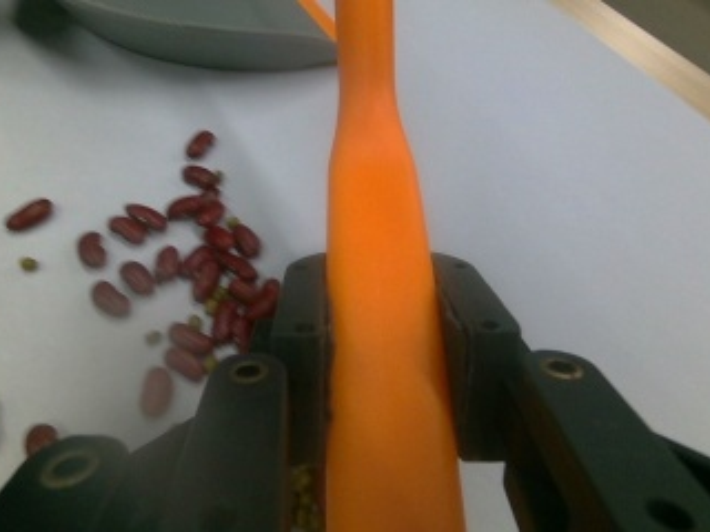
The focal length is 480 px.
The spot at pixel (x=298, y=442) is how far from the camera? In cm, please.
7.6 centimeters
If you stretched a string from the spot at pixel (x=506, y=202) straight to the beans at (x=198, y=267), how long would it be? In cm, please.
13.5 centimeters
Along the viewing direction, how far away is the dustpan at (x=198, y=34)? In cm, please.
21.2 centimeters
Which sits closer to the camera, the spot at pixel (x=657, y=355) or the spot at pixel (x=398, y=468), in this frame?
the spot at pixel (x=398, y=468)
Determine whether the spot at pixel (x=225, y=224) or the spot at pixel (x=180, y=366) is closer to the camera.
the spot at pixel (x=180, y=366)
